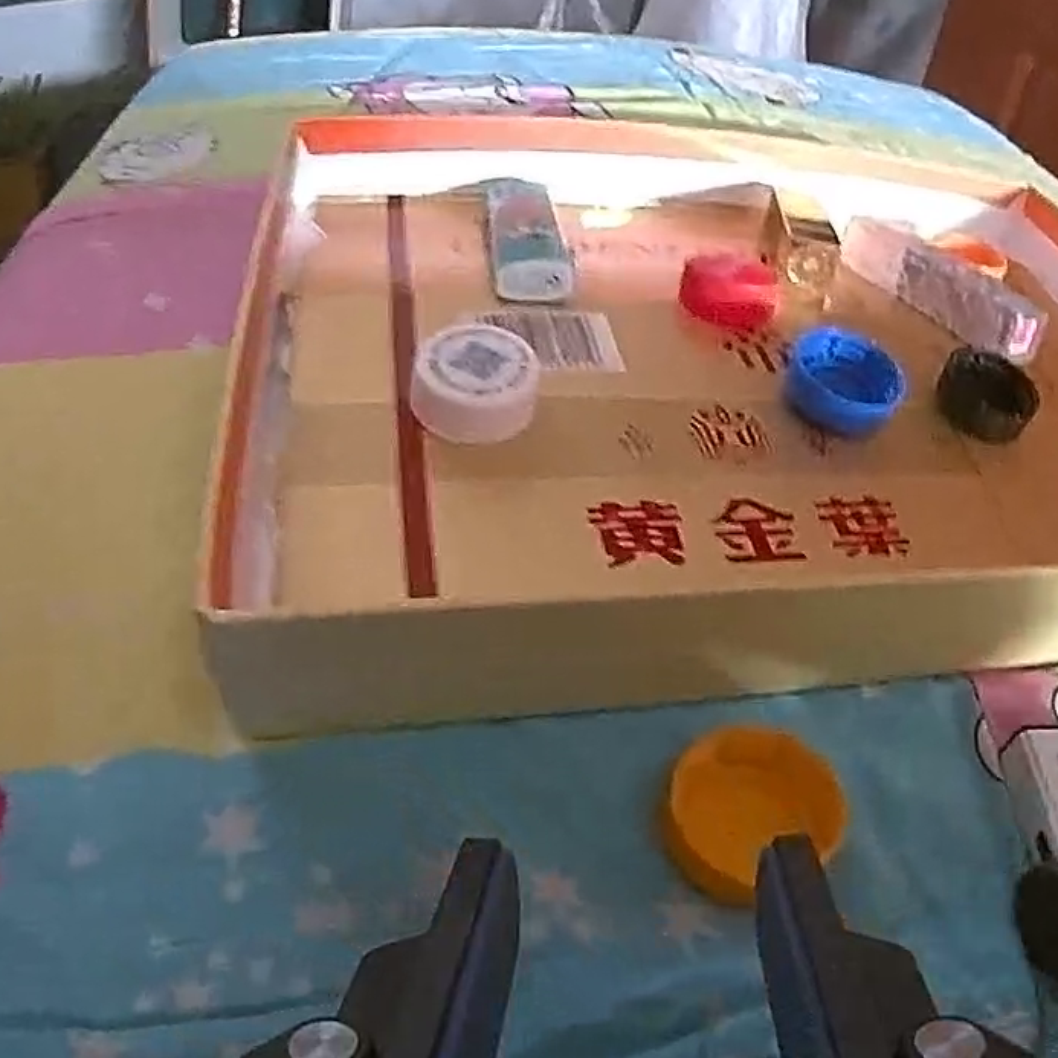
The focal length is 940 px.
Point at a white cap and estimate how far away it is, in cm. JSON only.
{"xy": [472, 379], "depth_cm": 20.4}
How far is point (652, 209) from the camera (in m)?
0.32
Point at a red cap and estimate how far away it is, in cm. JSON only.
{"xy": [727, 289], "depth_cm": 25.6}
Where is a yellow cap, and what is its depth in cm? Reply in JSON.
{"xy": [744, 785], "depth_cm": 15.7}
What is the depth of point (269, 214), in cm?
21.8
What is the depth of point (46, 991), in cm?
11.5
